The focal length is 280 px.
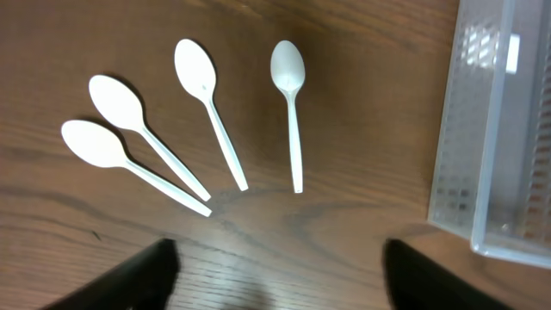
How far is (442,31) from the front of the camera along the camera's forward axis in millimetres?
326

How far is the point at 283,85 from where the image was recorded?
0.304m

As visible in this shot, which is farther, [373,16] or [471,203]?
[373,16]

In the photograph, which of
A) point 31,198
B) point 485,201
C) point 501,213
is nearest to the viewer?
point 485,201

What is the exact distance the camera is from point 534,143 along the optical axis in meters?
0.311

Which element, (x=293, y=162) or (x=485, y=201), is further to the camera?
(x=293, y=162)

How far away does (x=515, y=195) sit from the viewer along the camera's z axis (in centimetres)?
31.4

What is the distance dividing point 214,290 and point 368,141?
0.229 m

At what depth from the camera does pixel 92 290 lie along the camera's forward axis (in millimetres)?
60

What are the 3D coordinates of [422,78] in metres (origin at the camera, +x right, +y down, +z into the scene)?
(0.166, -0.088, 0.320)

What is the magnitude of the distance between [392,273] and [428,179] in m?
0.260

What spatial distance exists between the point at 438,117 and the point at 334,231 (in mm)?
176

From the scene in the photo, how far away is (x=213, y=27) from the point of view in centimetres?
30.9

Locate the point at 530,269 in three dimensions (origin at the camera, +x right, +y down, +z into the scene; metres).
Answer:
(0.284, 0.129, 0.312)

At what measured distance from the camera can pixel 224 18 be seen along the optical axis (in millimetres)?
310

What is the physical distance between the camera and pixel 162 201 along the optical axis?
293 millimetres

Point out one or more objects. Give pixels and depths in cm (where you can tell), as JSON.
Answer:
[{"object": "clear bin", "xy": [452, 147]}, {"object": "worktop", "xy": [370, 102], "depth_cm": 31.4}]

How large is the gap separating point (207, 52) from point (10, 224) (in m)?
0.269
